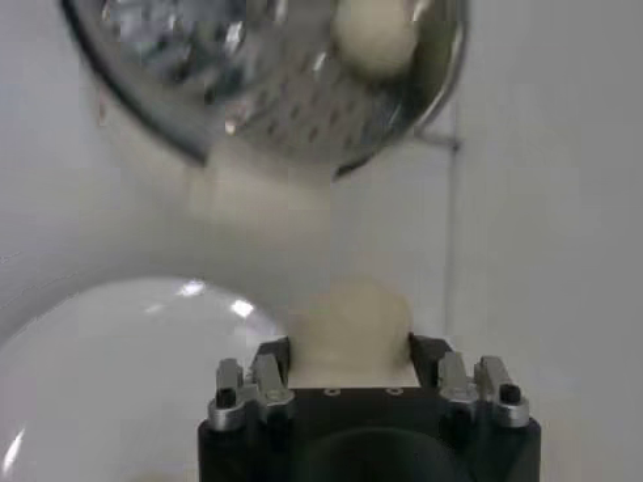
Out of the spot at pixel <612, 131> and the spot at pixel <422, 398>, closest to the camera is the spot at pixel <422, 398>.
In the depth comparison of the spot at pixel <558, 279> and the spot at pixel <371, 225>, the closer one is the spot at pixel <558, 279>.
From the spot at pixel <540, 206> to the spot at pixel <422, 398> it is forty-one centimetres.
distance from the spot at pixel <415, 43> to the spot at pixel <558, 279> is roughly twenty-nine centimetres
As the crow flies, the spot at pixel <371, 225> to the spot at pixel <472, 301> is sixteen centimetres.
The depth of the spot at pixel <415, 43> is thirty-seven centimetres.
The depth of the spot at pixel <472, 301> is fifty-five centimetres.
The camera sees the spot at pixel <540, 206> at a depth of forty-nine centimetres.
